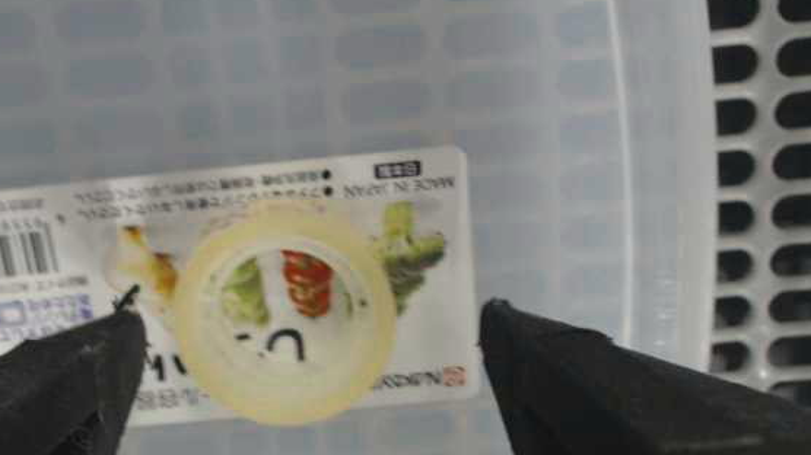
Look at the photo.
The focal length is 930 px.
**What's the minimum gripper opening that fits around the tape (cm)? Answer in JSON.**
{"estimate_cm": 4.4}

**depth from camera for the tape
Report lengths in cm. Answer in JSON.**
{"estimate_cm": 19.3}

